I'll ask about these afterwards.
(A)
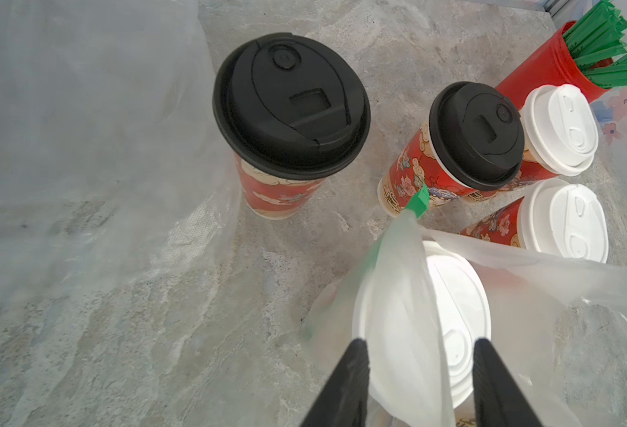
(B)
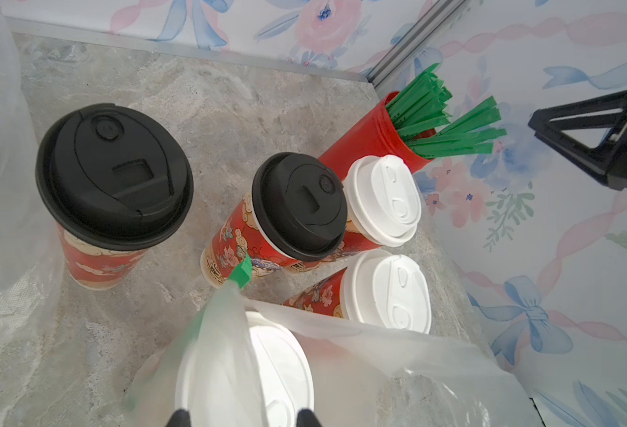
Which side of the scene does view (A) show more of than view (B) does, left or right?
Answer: Left
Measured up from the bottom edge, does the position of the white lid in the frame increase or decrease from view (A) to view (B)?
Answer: Decrease
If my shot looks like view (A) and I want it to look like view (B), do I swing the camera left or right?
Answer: Right
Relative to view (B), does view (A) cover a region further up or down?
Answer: Down
